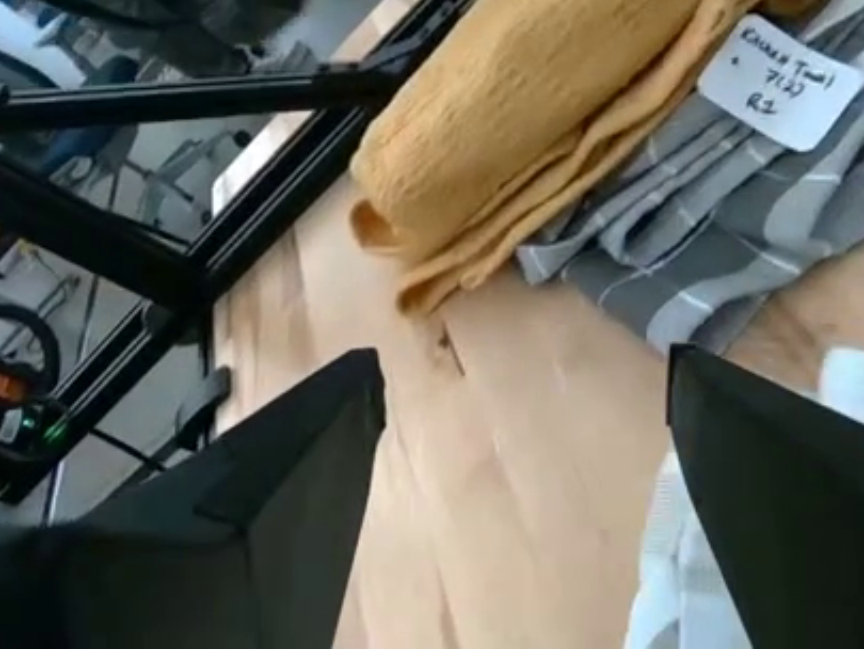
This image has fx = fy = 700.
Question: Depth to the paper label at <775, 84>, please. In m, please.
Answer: 0.254 m

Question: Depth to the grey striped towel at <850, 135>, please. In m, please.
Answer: 0.234 m

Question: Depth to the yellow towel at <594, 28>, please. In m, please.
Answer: 0.278 m

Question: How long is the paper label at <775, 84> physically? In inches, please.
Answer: 2.1 in

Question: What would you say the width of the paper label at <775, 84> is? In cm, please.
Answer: 3.5 cm

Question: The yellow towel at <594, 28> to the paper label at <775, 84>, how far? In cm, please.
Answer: 7.3 cm

